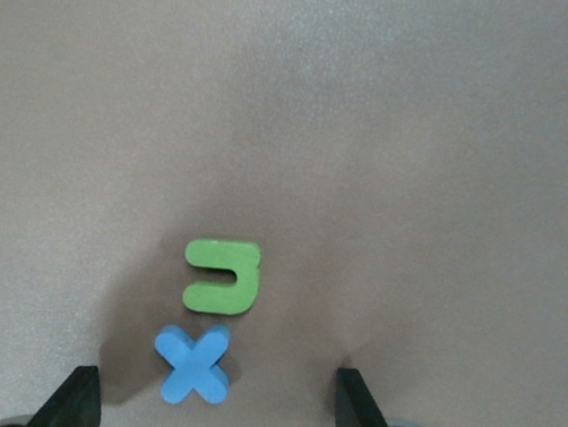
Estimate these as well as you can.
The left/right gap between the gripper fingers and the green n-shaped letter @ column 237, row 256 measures 8mm right.
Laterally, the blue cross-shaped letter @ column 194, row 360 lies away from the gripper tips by 6mm left.
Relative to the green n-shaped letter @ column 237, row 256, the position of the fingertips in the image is lower.
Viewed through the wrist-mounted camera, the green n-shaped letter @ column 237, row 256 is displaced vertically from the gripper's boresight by 56mm up.
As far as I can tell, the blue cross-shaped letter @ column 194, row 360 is 143mm from the camera.
